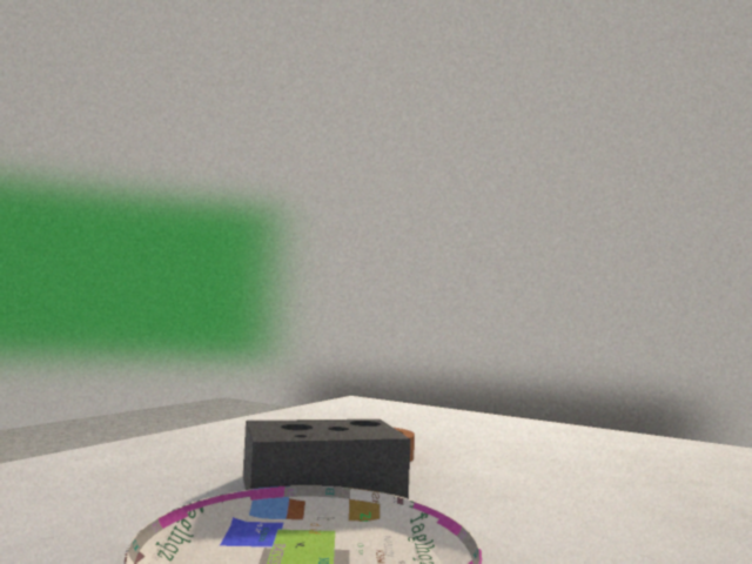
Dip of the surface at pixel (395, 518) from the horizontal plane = 29 deg
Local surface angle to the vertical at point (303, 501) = 55 deg
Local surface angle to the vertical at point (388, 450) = 0 deg
